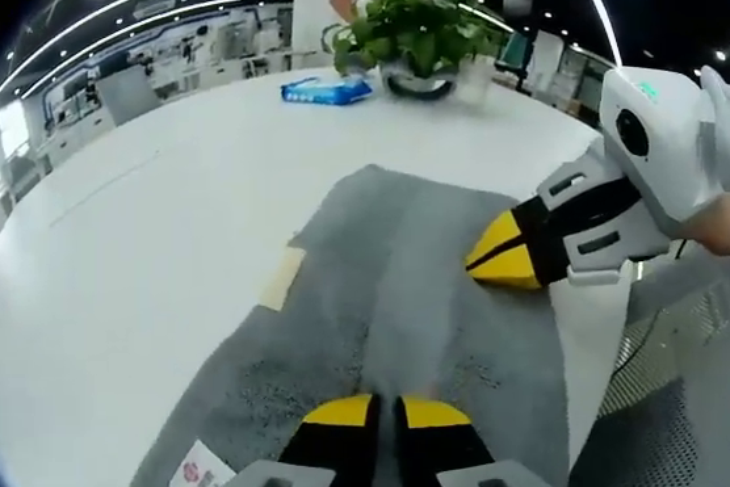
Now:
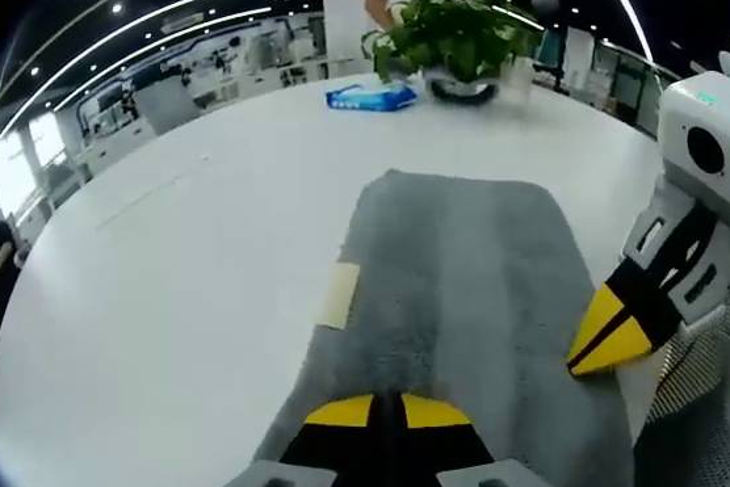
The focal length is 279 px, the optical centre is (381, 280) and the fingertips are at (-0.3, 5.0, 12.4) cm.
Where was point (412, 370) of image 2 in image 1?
[339, 359]
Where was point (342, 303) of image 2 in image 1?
[282, 286]
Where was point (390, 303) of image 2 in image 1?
[331, 291]
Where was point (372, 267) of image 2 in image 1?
[320, 254]
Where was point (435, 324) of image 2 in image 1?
[371, 315]
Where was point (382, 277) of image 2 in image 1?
[328, 265]
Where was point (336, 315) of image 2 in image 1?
[275, 297]
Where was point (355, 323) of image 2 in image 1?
[291, 307]
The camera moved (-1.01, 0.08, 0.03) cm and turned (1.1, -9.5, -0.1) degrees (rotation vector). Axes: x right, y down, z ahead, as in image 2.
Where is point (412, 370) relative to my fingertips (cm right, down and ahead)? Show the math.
Match in image 1: (339, 359)
Lens distortion: too large to triangulate
Depth by eye ~ 12.7 cm
Right of the camera ~ 1.5 cm
Down from the camera ~ 4.3 cm
Offset = (right, down, depth) - fingertips = (1.5, 4.3, 12.7) - (-0.3, 5.0, 12.4) = (1.8, -0.7, 0.3) cm
Is that point where the fingertips would close? yes
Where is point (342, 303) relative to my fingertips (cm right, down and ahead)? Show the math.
Match in image 1: (282, 286)
Lens distortion: too large to triangulate
Depth by eye ~ 15.3 cm
Right of the camera = (x - centre x) * depth / focal length = (342 - 381) * 15.3 / 279 = -2.1 cm
Down from the camera = (y - centre y) * depth / focal length = (303 - 280) * 15.3 / 279 = 1.3 cm
Offset = (right, down, depth) - fingertips = (-2.1, 1.3, 15.3) - (-0.3, 5.0, 12.4) = (-1.8, -3.7, 2.9) cm
Is that point where the fingertips would close? no
